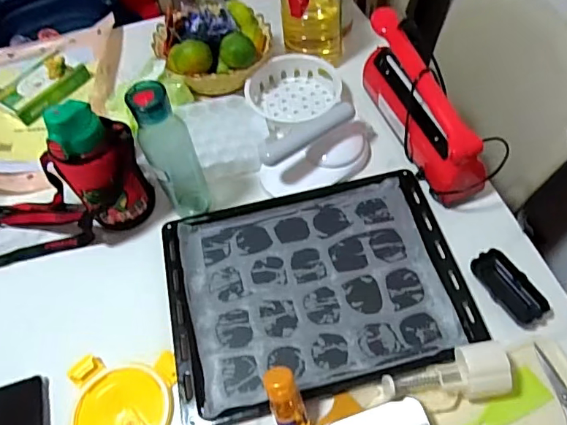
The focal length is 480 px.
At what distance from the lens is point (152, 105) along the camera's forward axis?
1.951 ft

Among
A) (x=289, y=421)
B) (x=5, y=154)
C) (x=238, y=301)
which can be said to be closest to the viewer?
(x=289, y=421)

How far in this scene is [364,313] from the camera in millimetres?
640

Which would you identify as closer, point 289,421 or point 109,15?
point 289,421

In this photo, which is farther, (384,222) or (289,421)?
(384,222)

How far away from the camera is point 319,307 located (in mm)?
654

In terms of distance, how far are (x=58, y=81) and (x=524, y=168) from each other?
0.84m

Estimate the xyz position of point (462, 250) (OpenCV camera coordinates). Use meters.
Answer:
(0.253, 0.054, 0.662)

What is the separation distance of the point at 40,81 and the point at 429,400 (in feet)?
2.76

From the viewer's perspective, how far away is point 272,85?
0.90m

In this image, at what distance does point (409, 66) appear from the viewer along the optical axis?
0.72 metres

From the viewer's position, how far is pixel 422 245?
674mm

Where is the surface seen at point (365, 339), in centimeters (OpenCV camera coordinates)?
(10.9, 16.8, 61.8)

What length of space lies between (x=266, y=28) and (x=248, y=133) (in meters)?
0.24

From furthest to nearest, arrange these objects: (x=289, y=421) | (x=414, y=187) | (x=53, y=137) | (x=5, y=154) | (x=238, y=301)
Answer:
(x=5, y=154) > (x=414, y=187) > (x=238, y=301) > (x=53, y=137) > (x=289, y=421)

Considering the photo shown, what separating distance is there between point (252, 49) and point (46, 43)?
0.46m

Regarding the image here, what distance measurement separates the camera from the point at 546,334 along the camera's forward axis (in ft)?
1.98

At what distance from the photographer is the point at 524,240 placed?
67.0 cm

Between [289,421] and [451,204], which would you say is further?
[451,204]

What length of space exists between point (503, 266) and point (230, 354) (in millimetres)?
388

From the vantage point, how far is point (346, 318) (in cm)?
64.0

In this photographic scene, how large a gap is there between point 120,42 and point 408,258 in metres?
0.71

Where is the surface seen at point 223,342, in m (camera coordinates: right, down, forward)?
(-0.078, 0.172, 0.636)
